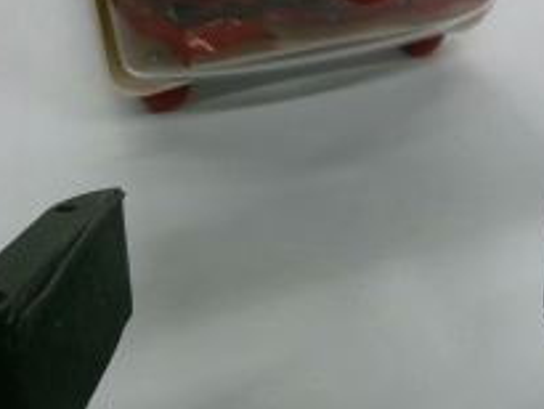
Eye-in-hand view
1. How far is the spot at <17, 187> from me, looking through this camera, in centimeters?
16.1
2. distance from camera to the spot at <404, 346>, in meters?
0.133
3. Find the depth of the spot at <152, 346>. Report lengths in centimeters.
13.2
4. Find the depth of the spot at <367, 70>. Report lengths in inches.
7.8
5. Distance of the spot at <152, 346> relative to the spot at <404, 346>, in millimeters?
57
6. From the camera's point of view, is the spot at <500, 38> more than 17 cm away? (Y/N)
Y
